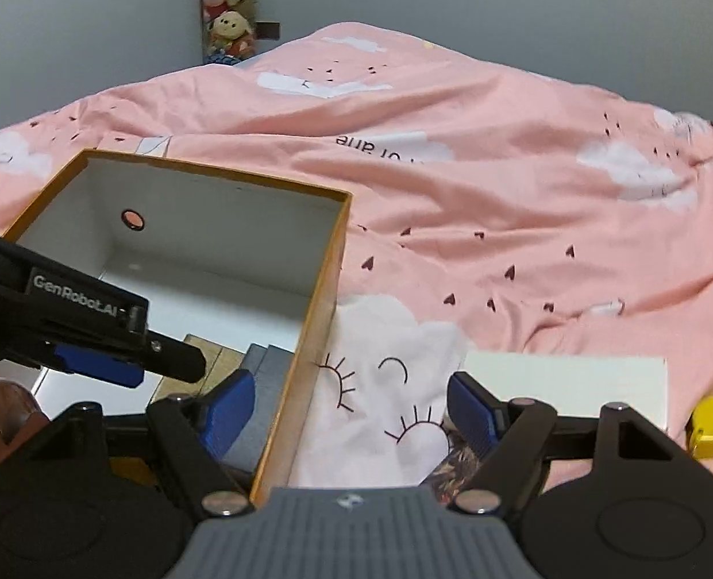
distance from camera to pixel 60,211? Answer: 25.6 cm
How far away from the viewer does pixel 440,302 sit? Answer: 33.8 cm
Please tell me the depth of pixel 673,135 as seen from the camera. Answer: 68.4 cm
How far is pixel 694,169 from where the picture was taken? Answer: 58.6 cm
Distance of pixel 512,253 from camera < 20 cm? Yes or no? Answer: no
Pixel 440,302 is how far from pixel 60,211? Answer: 30.3 cm
